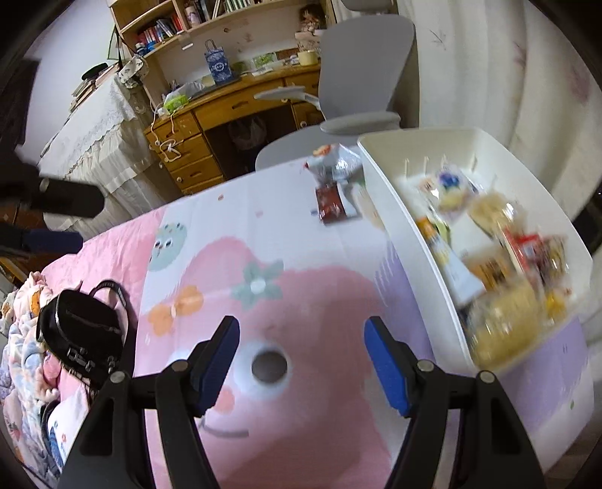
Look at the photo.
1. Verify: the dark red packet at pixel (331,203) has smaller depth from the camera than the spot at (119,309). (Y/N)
Y
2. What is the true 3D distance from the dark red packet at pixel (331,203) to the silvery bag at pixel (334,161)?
3 inches
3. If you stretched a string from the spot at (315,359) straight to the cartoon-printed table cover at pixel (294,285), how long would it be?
4 inches
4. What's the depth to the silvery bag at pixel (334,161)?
13 inches
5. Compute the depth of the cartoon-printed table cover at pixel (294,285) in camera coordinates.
11 inches
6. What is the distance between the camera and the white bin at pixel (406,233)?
8 inches
